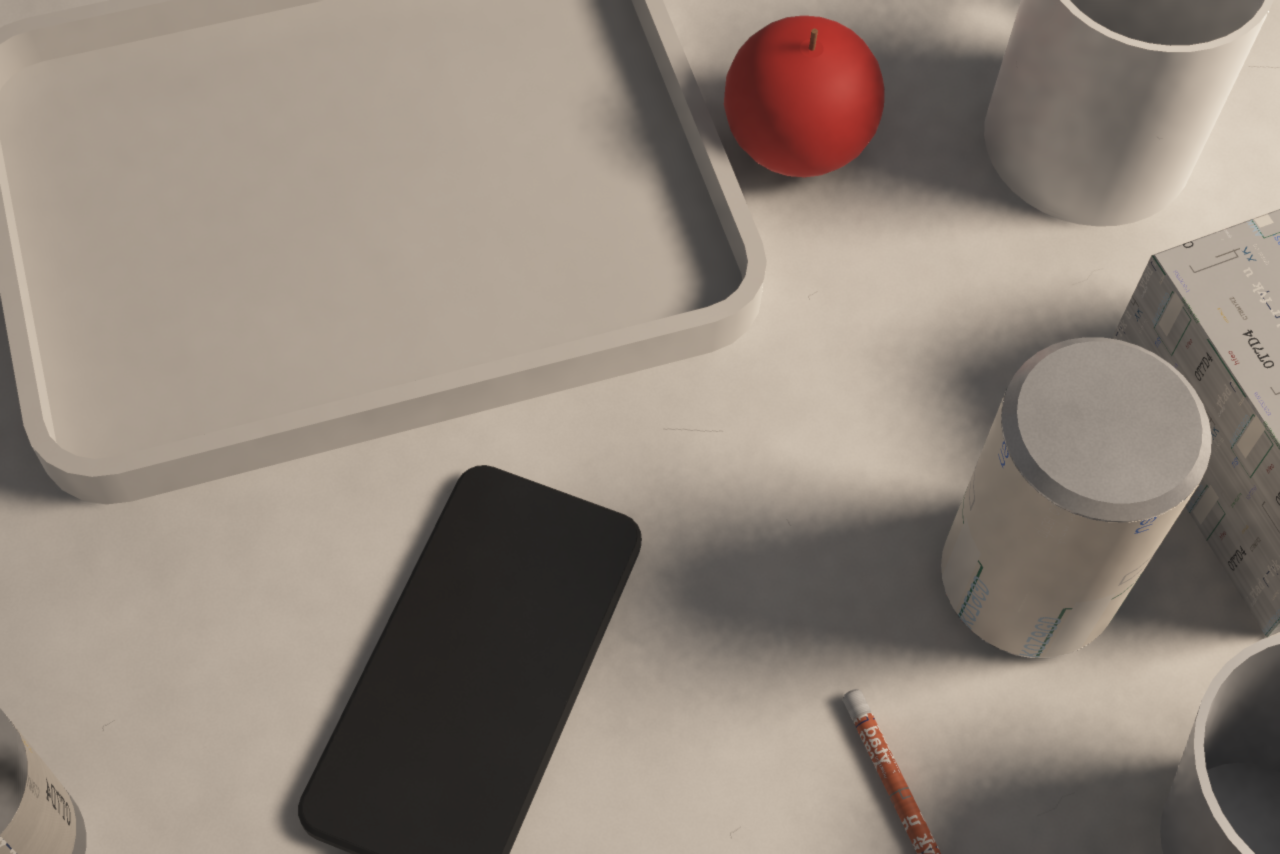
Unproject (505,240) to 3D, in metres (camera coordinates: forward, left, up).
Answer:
(0.749, 0.054, 0.075)

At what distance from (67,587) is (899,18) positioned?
1.393ft

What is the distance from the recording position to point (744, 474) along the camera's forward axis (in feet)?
2.312

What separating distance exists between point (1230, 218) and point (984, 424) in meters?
0.149

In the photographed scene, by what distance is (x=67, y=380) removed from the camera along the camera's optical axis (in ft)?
2.340

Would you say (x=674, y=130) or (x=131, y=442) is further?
(x=674, y=130)

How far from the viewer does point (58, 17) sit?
774 millimetres

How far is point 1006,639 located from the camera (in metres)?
0.659

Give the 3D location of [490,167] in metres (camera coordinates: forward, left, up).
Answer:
(0.767, 0.062, 0.107)

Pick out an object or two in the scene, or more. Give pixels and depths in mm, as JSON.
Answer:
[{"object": "phone", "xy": [473, 672], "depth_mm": 655}]

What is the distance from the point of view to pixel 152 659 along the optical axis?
66.3 cm

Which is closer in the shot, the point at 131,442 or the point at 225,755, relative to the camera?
the point at 225,755

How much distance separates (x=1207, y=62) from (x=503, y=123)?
0.283 meters

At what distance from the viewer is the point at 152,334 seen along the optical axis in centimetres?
72.4

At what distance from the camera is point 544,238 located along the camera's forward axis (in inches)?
29.54

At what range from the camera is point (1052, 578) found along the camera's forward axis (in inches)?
23.98

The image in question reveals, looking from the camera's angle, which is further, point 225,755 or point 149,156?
point 149,156

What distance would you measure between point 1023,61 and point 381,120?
0.866ft
